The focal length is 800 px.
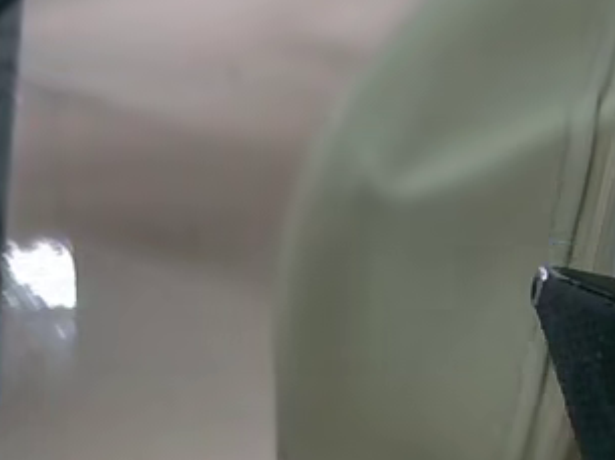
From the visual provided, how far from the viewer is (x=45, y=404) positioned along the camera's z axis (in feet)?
0.864

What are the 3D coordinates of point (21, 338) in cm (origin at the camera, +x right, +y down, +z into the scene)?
(-10.5, 4.0, 28.1)

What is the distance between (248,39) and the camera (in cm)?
39.0

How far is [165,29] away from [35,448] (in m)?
0.231

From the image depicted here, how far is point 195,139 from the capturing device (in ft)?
1.135

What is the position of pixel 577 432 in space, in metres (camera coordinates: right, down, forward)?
(0.031, 0.024, 0.100)

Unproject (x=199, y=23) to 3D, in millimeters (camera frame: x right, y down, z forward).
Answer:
(-55, -107, 402)

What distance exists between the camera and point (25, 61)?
1.296 ft

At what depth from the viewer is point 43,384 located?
0.269 metres

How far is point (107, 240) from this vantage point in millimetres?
310

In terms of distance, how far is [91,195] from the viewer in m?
0.327

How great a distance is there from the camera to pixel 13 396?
0.871ft

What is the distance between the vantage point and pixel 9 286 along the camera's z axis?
0.974 ft
